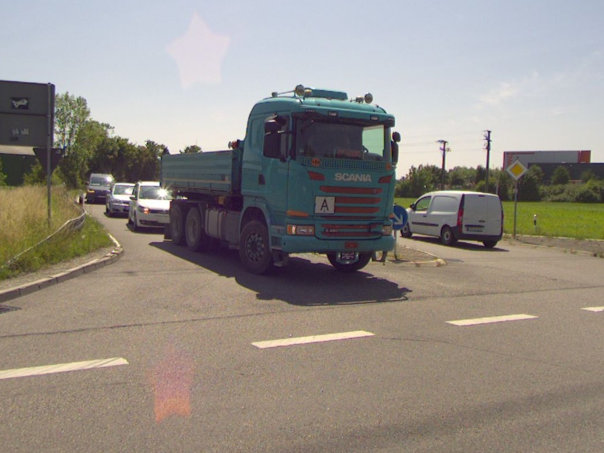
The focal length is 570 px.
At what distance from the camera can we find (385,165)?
10931 mm

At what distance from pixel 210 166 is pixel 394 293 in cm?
520

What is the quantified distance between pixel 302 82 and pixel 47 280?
19.3ft

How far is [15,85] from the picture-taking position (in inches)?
530

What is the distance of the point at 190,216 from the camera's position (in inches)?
553

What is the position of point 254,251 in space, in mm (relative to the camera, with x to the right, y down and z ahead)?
(-943, 473, 11030)

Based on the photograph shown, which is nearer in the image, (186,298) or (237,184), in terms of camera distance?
(186,298)

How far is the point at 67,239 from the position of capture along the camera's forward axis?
11.6 meters

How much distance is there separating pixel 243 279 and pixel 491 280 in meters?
4.90

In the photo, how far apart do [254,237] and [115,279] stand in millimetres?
2901

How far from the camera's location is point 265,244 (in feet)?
34.9

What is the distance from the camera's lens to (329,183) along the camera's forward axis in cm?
1028

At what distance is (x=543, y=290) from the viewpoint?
35.7 ft

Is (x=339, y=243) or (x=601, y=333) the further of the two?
(x=339, y=243)

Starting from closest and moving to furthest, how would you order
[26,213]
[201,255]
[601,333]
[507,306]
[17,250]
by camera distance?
[601,333], [507,306], [17,250], [201,255], [26,213]

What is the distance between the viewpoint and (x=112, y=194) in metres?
23.7

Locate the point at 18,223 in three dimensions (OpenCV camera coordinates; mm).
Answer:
(-7140, -61, 13397)

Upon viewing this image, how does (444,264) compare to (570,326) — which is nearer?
(570,326)

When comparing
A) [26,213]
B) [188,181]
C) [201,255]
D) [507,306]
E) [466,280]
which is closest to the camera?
[507,306]

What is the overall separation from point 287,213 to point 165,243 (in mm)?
5464

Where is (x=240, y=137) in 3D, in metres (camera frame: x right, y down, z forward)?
(-1.31, -1.80, 11.77)

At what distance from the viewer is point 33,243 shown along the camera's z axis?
1017 centimetres

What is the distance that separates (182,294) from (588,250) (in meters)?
15.2
